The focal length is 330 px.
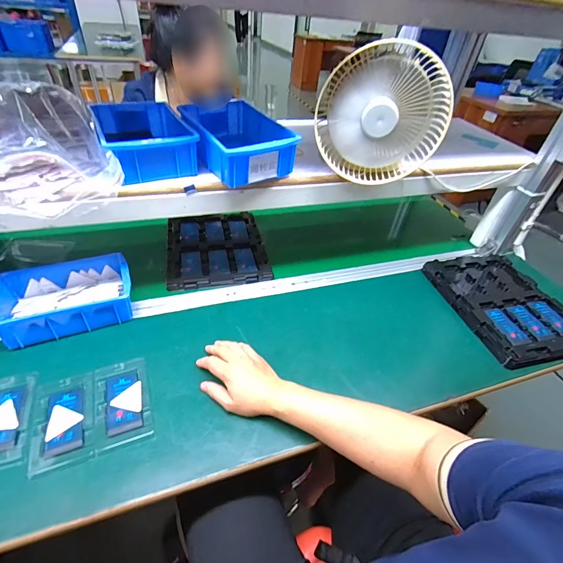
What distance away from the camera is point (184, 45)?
38.43 inches

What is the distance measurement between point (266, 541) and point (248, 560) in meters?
0.03

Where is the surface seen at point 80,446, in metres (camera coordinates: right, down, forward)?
(-0.263, 0.216, 0.428)

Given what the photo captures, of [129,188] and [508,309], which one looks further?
[508,309]

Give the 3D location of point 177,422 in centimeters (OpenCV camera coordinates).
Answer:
(-14.6, 19.9, 46.2)

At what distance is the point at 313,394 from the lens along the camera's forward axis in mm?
458

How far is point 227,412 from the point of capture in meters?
0.47

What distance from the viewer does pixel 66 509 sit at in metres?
0.38

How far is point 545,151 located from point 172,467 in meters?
0.91

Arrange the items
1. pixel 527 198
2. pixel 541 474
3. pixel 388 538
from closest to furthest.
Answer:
1. pixel 541 474
2. pixel 388 538
3. pixel 527 198

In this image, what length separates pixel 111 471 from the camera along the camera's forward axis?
41.4 centimetres

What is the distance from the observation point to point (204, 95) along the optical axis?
1127 mm

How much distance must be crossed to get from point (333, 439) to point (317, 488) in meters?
0.65

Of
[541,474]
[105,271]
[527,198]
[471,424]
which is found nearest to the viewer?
[541,474]

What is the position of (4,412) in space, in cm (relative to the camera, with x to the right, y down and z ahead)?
(-37.7, 17.8, 44.7)

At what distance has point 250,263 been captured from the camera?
725mm

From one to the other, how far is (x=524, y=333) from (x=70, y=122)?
0.83 meters

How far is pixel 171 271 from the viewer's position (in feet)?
2.26

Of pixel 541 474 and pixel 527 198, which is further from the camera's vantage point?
pixel 527 198

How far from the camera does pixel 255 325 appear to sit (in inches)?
23.82

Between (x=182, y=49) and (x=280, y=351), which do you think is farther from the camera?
(x=182, y=49)

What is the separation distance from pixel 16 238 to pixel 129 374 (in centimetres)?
49.1

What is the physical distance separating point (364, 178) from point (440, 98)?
155 millimetres
